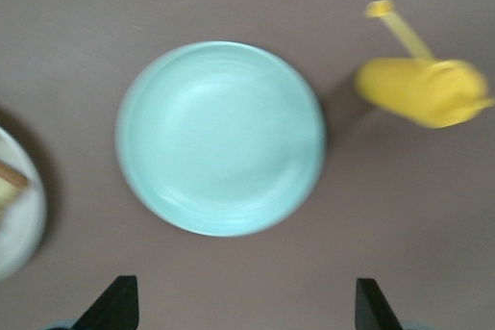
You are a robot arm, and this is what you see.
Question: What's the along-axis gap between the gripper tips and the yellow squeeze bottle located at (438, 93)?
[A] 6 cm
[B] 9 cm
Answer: B

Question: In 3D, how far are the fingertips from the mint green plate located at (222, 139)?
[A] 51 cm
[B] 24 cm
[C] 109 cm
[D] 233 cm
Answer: B

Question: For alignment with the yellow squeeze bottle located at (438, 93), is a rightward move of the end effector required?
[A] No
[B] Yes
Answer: B

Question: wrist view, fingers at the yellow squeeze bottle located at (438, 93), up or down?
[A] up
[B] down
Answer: A

